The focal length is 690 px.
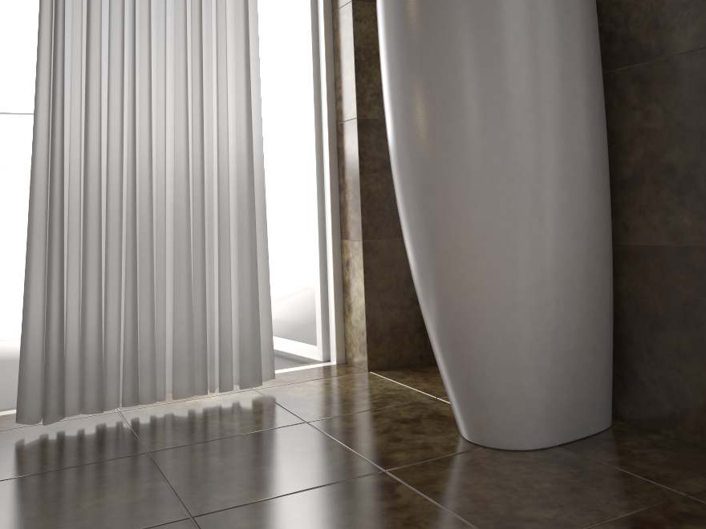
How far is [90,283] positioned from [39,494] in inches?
19.6

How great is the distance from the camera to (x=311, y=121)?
2161 millimetres

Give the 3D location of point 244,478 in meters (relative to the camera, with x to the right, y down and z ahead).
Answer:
(-0.19, 0.35, 1.30)

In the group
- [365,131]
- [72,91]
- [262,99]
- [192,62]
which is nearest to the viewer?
[72,91]

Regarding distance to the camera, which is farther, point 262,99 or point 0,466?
point 262,99

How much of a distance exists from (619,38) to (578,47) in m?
0.20

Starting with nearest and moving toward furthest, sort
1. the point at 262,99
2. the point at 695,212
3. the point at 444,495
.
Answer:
the point at 444,495, the point at 695,212, the point at 262,99

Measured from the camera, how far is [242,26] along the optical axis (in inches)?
69.4

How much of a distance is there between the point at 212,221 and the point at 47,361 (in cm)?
48

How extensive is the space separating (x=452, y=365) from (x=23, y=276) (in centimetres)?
318

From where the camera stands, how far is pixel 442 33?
48.4 inches

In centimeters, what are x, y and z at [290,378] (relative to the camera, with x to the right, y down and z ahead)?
(-17, 30, 200)

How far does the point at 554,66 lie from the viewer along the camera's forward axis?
4.00 ft

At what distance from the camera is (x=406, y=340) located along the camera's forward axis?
211 centimetres

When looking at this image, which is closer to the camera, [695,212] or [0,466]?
[695,212]

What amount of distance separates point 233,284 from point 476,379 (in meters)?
0.74

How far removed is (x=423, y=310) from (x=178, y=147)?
2.42ft

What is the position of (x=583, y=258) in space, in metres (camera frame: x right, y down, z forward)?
(0.42, -0.01, 1.31)

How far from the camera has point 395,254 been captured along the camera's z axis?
208cm

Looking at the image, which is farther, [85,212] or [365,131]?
[365,131]

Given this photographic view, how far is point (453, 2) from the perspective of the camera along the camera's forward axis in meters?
1.21

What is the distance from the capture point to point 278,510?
1169 millimetres

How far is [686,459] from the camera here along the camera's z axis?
131cm
